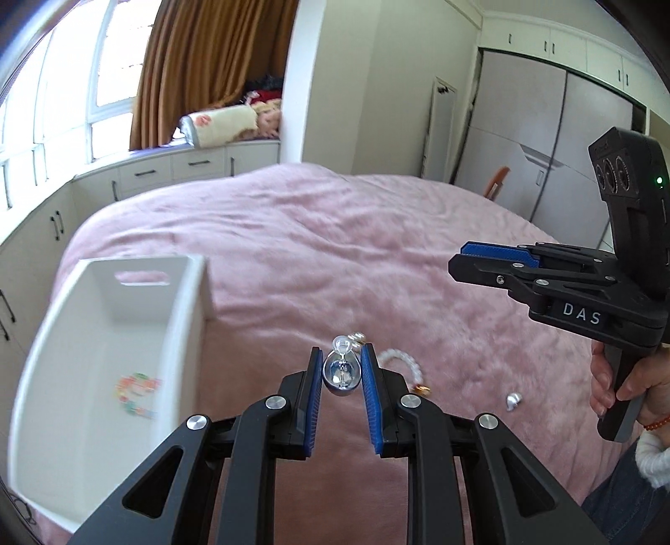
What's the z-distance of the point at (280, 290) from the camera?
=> Its depth is about 37.1 centimeters.
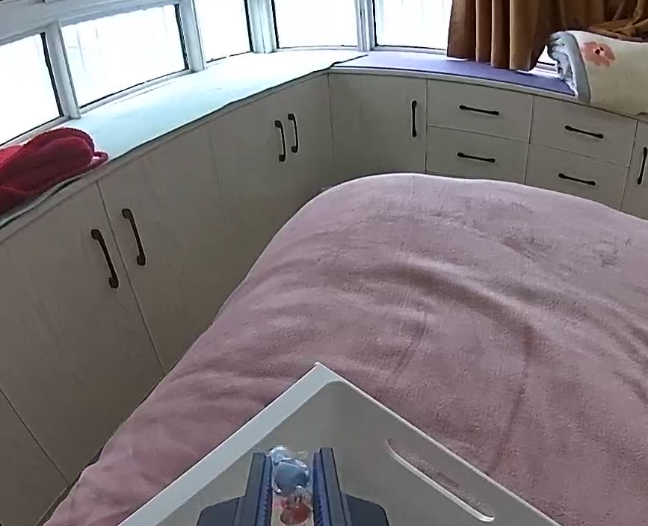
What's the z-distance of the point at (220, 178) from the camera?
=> Its depth is about 111.4 centimeters.
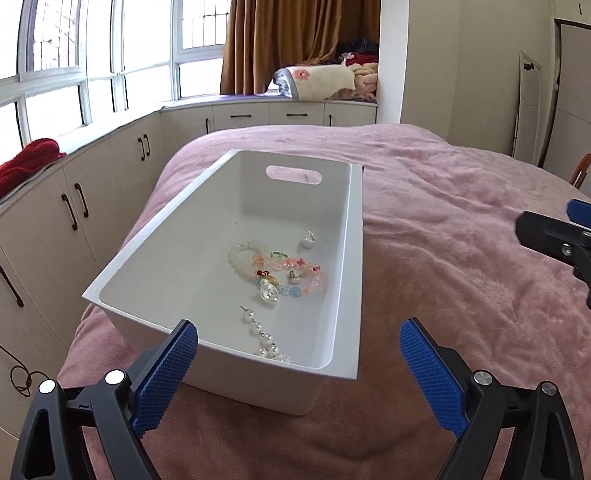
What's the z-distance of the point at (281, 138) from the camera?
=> Its depth is about 69.8 centimeters.
